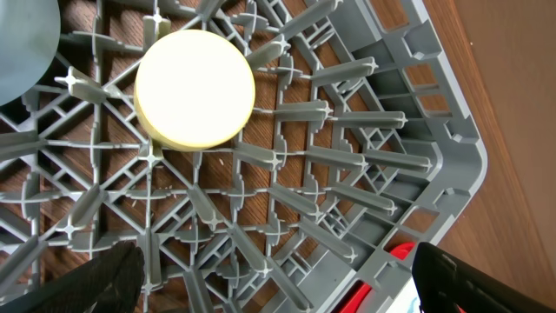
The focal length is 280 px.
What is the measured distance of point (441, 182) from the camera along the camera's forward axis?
0.957ft

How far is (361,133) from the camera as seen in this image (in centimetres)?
31.1

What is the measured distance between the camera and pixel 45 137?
19.5 centimetres

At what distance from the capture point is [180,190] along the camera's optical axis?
23.6 centimetres

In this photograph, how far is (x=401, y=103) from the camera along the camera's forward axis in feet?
0.959

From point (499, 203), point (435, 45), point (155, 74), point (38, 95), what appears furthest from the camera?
point (499, 203)

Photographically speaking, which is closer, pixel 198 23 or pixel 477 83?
pixel 198 23

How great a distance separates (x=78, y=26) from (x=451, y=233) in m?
0.512

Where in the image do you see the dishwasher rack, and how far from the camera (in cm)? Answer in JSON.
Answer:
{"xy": [347, 156], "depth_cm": 22.5}

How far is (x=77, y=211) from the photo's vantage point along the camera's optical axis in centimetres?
15.1

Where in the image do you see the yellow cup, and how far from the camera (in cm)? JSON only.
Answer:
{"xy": [195, 89], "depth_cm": 13.5}

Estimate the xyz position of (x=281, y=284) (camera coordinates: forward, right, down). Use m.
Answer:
(0.242, 0.003, 0.109)

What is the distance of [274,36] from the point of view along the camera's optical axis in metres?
0.259

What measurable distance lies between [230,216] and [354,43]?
0.203 m

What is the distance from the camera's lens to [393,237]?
0.937 ft

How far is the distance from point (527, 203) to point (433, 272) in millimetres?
593

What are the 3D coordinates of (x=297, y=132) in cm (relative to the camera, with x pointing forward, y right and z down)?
(28.6, 1.9, -2.5)

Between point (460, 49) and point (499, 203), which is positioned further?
point (499, 203)

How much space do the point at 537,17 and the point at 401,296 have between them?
20.46 inches
